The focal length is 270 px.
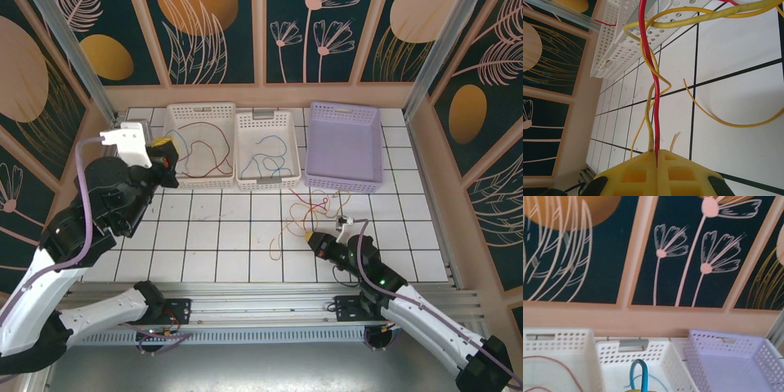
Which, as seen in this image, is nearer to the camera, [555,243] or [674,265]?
[555,243]

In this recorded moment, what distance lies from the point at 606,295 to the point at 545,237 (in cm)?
21.8

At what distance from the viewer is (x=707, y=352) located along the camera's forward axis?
2.728 ft

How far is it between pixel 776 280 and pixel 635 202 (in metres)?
0.53

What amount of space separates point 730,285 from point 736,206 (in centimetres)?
24.2

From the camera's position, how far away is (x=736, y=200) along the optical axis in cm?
67.8

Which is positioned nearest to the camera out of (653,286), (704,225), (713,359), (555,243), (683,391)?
(555,243)

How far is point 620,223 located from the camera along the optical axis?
621 millimetres

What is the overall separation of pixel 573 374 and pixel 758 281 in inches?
24.08

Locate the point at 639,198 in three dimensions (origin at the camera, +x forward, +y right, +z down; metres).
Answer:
(0.603, -0.032, -0.211)

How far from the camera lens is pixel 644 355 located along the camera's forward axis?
2.332ft

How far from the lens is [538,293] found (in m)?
0.66

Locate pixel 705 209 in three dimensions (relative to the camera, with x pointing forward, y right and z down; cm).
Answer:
(66.7, 12.5, -20.2)

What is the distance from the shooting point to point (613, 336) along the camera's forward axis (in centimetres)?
80.9

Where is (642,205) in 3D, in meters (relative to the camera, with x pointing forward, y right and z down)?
(0.614, -0.025, -0.199)

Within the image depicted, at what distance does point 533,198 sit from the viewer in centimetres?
53.9

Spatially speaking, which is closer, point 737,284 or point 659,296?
point 659,296

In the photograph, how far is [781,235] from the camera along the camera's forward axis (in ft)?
2.56

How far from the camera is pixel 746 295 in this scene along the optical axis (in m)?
0.88

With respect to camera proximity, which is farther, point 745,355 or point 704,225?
point 745,355

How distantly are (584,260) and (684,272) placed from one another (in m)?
0.28

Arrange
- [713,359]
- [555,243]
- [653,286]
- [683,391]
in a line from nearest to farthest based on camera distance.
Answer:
[555,243] → [683,391] → [653,286] → [713,359]

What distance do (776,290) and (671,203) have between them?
19.46 inches
